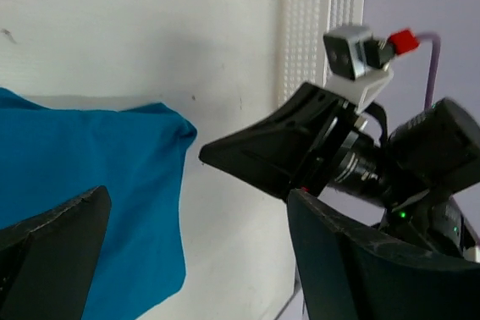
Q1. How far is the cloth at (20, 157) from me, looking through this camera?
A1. 22 centimetres.

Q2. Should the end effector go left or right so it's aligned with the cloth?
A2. Left.

